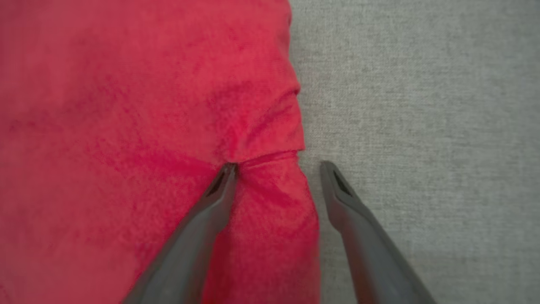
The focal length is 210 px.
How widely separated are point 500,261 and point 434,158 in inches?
2.19

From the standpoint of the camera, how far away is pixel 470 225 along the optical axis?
96 mm

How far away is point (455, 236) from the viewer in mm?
95

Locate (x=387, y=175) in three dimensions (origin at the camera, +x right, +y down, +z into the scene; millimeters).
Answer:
(58, 12, 102)

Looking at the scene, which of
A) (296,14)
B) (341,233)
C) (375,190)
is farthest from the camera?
(296,14)

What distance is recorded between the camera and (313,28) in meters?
0.122

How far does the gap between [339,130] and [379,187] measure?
0.112 feet

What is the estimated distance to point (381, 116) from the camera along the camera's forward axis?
0.108 meters

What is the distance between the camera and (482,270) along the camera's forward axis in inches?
3.63

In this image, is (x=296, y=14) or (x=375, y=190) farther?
(x=296, y=14)

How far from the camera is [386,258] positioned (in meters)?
0.060

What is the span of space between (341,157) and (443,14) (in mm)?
106

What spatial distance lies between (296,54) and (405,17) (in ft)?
0.222

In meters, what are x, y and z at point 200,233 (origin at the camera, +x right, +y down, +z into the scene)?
(-0.023, 0.027, 0.070)

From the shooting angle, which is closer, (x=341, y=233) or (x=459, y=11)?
(x=341, y=233)

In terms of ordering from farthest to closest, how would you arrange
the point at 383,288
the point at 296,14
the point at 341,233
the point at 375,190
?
the point at 296,14 > the point at 375,190 > the point at 341,233 > the point at 383,288

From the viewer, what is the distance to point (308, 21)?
0.404 feet

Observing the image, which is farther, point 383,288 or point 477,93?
point 477,93

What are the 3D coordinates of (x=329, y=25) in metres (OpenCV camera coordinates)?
(0.035, -0.075, 0.121)

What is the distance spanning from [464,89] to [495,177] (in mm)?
47

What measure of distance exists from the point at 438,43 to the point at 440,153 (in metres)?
0.063

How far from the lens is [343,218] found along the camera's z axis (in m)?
0.078

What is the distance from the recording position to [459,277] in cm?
9.3
